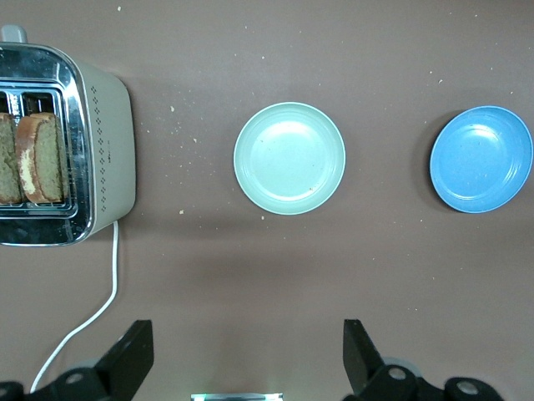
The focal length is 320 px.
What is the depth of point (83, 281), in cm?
61.6
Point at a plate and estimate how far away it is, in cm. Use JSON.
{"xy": [289, 148], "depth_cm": 58.7}
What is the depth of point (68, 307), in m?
0.62
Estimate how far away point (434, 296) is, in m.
0.67
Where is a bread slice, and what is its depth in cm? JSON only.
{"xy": [10, 184], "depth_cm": 38.9}
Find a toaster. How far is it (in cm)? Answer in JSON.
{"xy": [42, 79], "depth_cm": 37.8}
